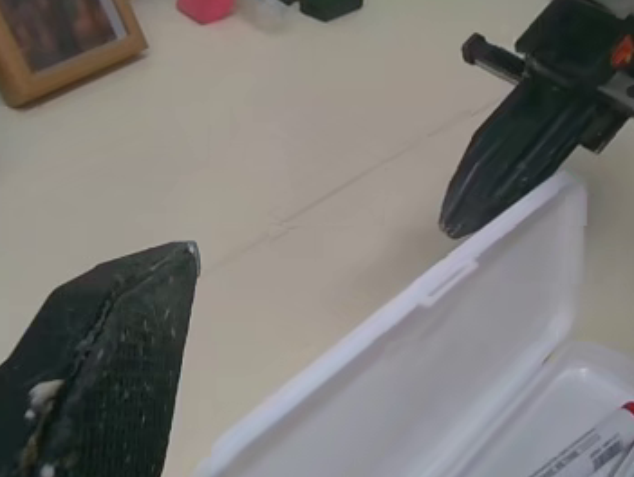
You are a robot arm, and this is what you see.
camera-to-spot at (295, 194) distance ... 448 mm
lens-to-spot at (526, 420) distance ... 310 mm
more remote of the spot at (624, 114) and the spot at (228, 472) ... the spot at (624, 114)
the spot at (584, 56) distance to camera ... 267 mm
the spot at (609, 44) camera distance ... 264 mm
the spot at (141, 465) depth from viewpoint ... 81 mm
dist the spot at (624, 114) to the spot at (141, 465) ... 256 mm
